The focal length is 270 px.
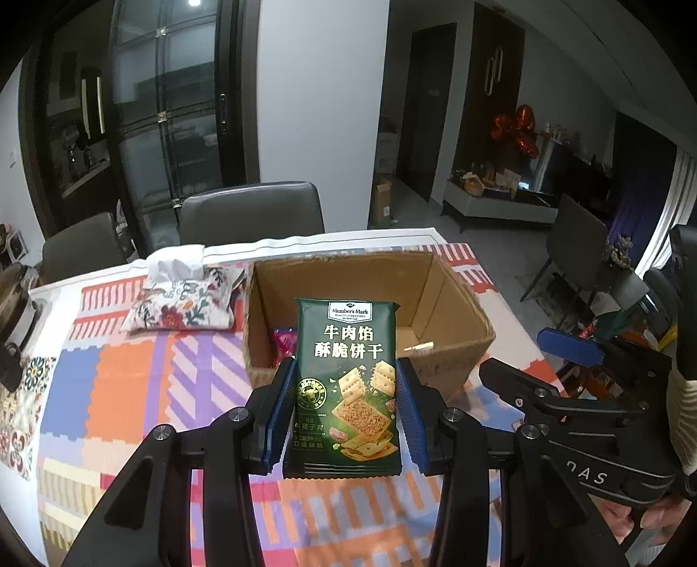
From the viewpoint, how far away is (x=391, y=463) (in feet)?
0.322

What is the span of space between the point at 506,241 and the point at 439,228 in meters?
0.724

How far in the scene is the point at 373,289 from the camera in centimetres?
35.3

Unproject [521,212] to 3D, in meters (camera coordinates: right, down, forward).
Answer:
(1.805, -0.861, 2.226)

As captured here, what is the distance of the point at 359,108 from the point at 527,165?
89.64 inches

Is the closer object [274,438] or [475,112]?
[274,438]

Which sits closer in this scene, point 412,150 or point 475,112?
point 475,112

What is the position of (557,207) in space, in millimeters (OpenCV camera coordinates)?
(2496, -1049, 2293)

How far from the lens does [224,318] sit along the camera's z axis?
1.238 ft

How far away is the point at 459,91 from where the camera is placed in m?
1.751

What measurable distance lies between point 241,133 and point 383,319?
130.4 cm

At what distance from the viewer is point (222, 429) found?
67 mm

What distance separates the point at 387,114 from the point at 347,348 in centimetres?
374.1

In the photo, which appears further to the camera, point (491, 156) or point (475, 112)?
point (491, 156)

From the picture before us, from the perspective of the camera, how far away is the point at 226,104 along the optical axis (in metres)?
0.951

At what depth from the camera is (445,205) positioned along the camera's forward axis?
2422 millimetres

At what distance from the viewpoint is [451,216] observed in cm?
246.1

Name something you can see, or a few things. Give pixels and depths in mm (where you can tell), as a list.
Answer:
- colourful tablecloth [118, 393]
- white tissue [183, 301]: 368 mm
- open cardboard box [453, 301]: 304 mm
- green cracker packet [346, 384]: 112 mm
